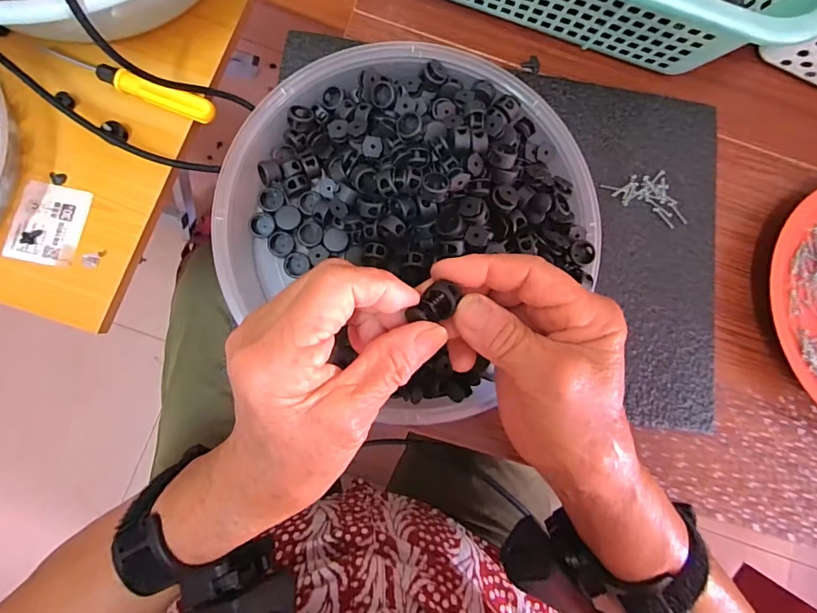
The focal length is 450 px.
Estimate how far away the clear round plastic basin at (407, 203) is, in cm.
29.2
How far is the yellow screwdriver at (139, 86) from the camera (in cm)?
34.7
